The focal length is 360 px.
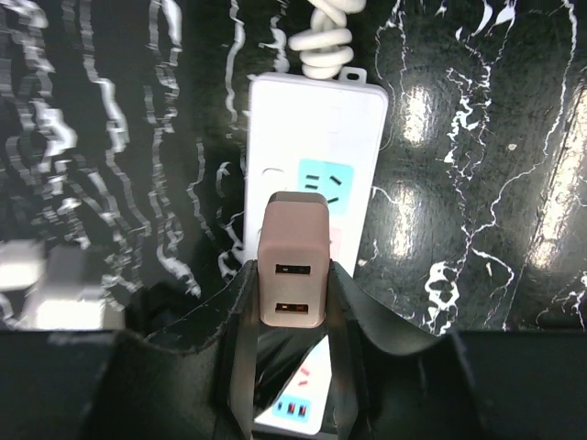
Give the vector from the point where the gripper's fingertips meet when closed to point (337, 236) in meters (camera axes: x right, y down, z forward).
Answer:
(0.028, -0.011, 0.087)

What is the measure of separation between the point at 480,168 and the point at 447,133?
32mm

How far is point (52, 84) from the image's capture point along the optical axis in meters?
0.258

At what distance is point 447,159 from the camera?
231mm

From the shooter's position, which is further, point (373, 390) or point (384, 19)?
point (384, 19)

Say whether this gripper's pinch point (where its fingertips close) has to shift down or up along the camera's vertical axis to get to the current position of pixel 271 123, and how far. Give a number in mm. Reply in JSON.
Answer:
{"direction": "up", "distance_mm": 78}

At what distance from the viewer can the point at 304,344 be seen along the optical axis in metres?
0.239

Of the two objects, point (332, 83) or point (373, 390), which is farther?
point (332, 83)

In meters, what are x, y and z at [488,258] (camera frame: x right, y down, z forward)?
(0.137, 0.025, 0.255)

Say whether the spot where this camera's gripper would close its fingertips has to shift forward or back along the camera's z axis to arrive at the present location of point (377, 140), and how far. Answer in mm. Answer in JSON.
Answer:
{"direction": "forward", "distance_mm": 58}

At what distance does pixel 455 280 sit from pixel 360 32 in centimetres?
18.3

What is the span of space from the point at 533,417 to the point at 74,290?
16.4cm

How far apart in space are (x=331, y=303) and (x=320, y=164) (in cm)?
12.9

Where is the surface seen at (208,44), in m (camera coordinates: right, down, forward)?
(-0.056, -0.114, 0.227)

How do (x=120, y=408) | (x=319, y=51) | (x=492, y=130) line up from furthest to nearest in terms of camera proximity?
(x=492, y=130), (x=319, y=51), (x=120, y=408)

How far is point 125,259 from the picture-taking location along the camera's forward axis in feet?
1.040

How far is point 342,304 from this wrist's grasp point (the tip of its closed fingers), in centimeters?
5.5

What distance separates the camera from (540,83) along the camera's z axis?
0.668ft

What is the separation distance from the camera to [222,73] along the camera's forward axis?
234 millimetres

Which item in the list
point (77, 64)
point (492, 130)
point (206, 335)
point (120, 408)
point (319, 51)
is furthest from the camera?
point (77, 64)

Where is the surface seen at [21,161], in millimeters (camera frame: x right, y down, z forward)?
(-227, -51, 292)

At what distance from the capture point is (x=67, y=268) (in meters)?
0.153

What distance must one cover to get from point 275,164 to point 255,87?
0.046 m

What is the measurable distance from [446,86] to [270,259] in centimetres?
16.3

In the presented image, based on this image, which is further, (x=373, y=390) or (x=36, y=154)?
(x=36, y=154)

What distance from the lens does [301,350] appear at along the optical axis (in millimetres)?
238

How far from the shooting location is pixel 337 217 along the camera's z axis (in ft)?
0.754
